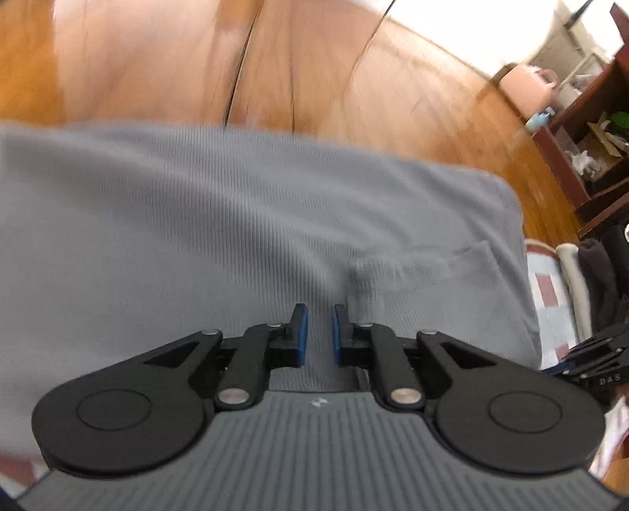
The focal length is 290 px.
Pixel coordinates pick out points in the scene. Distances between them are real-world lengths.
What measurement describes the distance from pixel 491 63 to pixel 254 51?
4.306ft

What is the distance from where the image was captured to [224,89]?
0.256m

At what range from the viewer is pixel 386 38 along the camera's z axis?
594 mm

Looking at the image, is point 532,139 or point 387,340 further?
point 532,139

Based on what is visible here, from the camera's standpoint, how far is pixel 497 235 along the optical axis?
0.871 feet

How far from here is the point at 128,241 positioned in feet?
0.503

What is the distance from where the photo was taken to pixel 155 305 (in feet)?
0.489

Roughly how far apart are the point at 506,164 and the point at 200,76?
0.595 metres

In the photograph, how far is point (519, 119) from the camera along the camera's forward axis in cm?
92.9

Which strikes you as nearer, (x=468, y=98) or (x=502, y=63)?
(x=468, y=98)

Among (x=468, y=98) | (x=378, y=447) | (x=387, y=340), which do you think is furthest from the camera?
(x=468, y=98)

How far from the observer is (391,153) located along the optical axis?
1.050 feet

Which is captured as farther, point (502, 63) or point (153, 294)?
point (502, 63)

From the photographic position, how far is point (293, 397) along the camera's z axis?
0.062m

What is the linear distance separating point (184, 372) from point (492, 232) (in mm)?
296

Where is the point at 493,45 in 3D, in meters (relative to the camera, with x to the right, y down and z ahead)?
(0.810, -0.949, 0.917)

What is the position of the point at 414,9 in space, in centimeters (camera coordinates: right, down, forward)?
(39.4, -97.4, 83.5)

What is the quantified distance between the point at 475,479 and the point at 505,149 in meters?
0.746

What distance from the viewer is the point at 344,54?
0.417 metres

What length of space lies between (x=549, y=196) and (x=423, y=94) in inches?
19.22

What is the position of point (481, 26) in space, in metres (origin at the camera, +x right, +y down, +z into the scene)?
(0.722, -0.984, 0.849)

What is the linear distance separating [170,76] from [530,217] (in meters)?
0.622

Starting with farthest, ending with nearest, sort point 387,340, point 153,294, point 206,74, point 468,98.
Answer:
point 468,98
point 206,74
point 153,294
point 387,340
